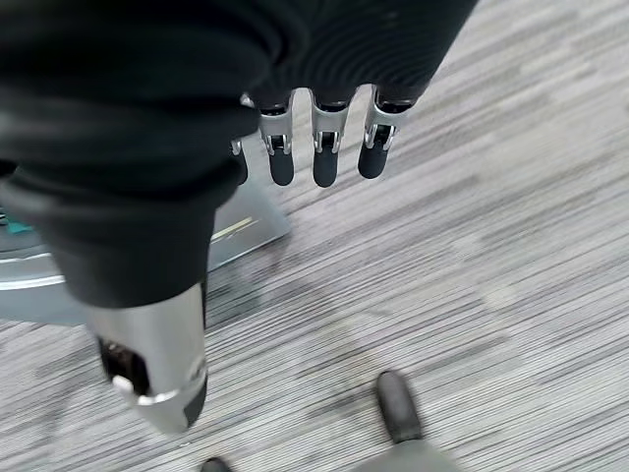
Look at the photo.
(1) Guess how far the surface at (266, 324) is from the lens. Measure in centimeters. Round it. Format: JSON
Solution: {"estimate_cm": 61}
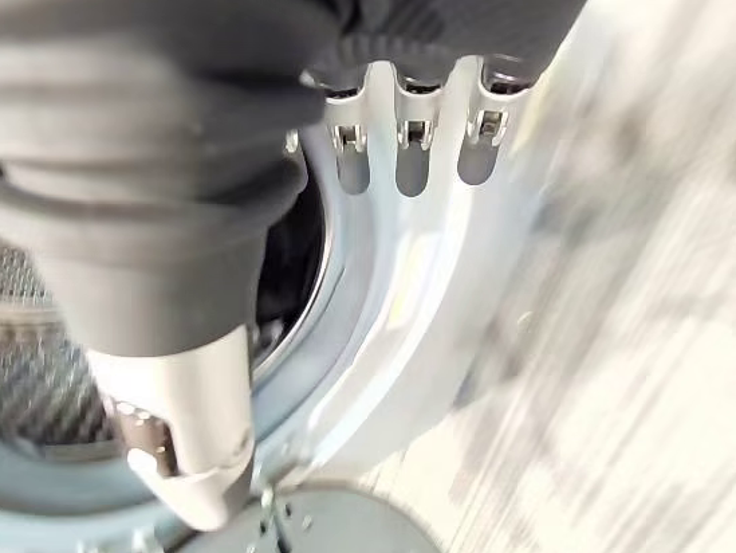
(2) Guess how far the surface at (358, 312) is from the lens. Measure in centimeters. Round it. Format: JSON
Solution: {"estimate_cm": 40}
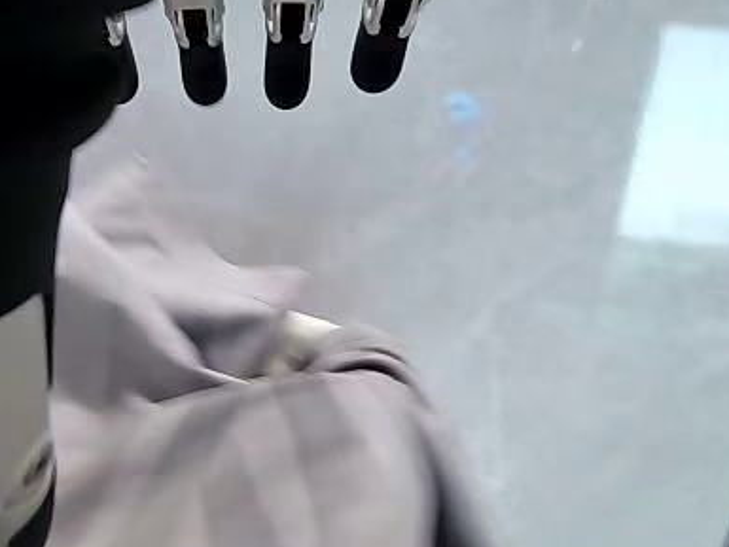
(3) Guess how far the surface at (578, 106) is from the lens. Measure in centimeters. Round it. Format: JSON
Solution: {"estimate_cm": 38}
